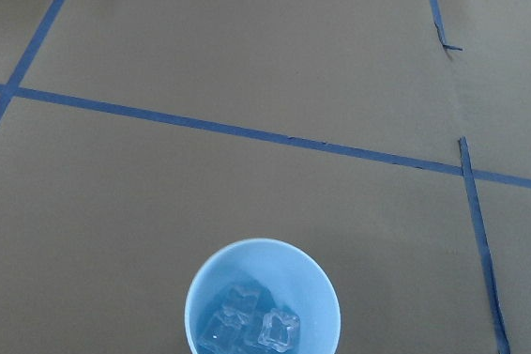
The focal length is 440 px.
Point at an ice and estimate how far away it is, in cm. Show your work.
Position in the image: (280, 331)
Endpoints: (262, 324), (297, 337)
Span in pixels = sqrt((297 - 262)^2 + (337 - 324)^2) = 37 px
Real span ≈ 2.2 cm
Distance = focal length * real span / span in pixels = 440 * 2.2 / 37 = 26.2 cm
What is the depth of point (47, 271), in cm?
28.5
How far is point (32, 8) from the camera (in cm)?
40.6
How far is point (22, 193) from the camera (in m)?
0.310
